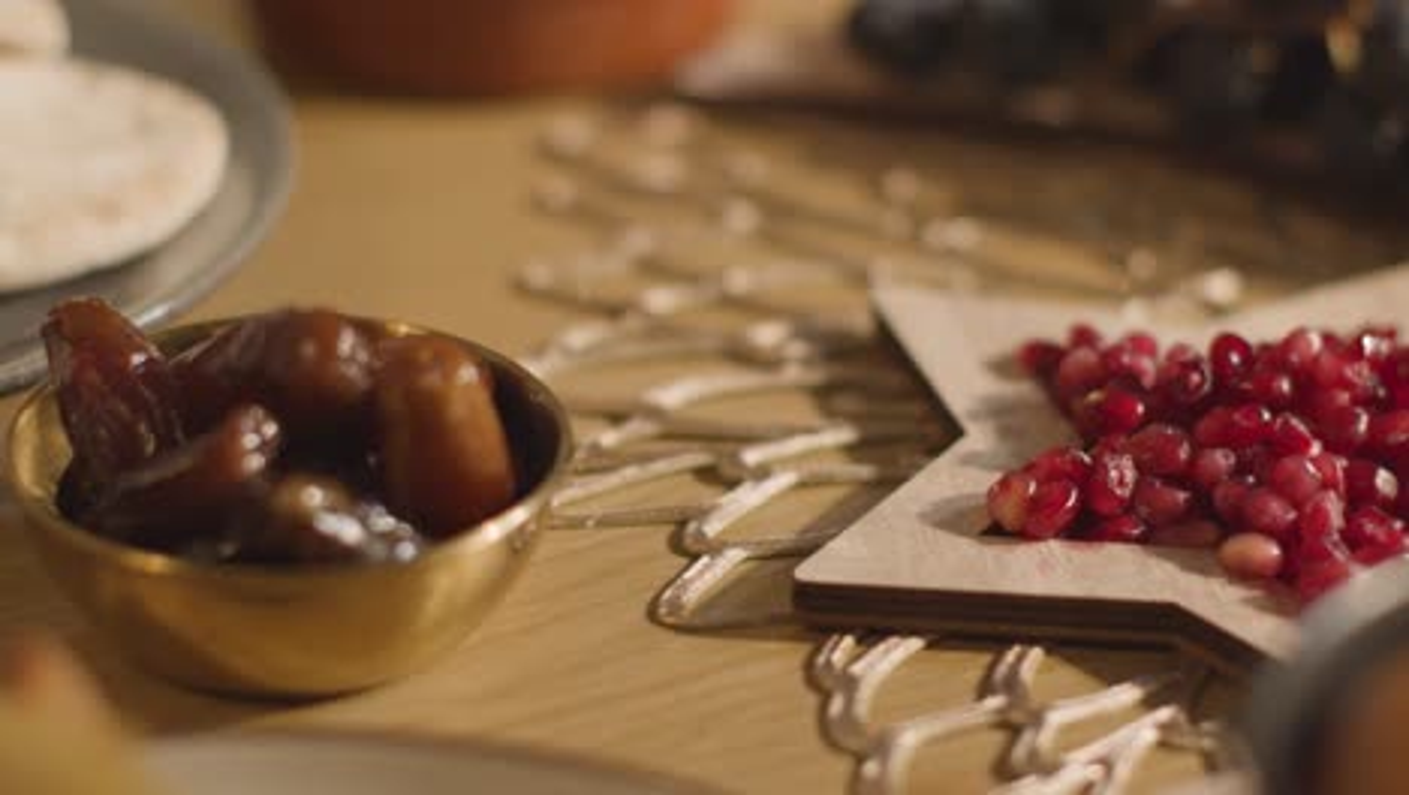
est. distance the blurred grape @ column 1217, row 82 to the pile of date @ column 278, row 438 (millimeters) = 339
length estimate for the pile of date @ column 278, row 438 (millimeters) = 76
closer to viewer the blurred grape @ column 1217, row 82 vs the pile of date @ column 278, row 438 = pile of date
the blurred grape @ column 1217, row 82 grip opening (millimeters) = 24
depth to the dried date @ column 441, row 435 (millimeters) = 534
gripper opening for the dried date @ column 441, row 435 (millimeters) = 20
